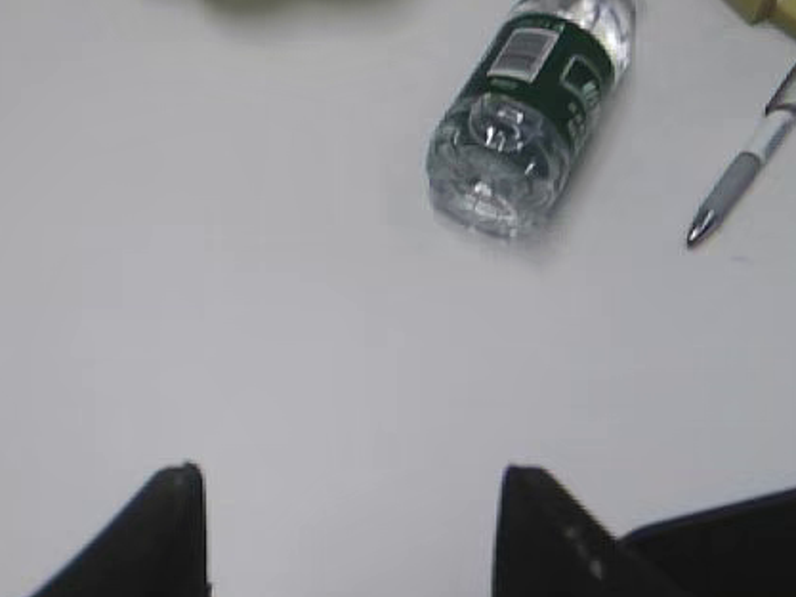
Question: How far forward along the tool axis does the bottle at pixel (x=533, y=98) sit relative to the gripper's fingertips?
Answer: 282 millimetres

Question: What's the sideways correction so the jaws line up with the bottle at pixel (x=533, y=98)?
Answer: 79 millimetres to the right

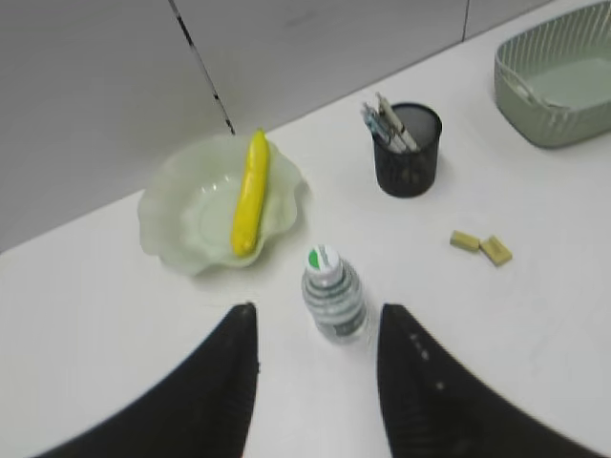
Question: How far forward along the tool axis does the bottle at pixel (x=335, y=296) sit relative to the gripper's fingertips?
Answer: 270 millimetres

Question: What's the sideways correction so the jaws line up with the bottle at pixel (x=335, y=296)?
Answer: 23 millimetres to the right

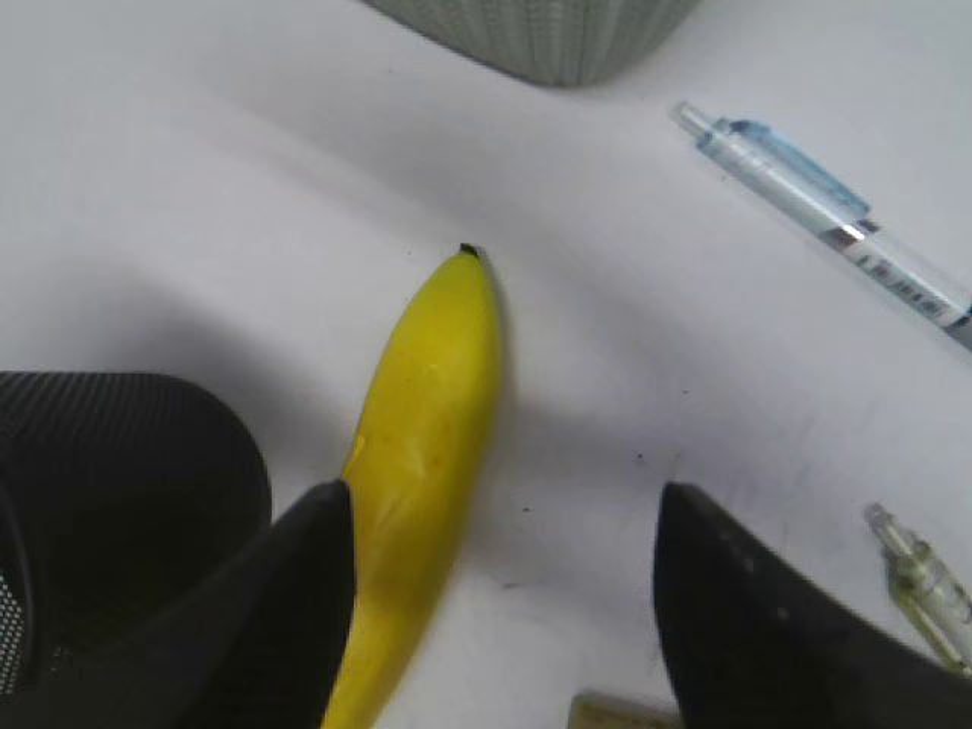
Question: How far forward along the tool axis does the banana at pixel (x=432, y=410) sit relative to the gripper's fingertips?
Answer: 68 millimetres

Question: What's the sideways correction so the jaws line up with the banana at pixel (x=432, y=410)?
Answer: 17 millimetres to the left

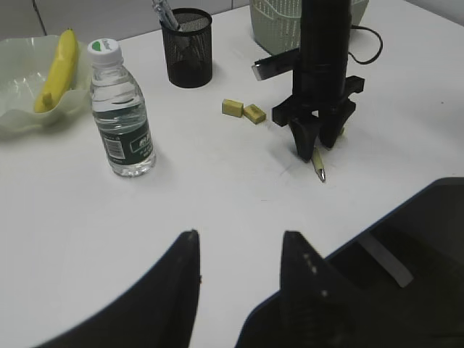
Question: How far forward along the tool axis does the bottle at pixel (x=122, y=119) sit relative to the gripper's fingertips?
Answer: 283 millimetres

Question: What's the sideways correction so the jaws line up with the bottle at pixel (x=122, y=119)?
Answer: 125 millimetres to the left

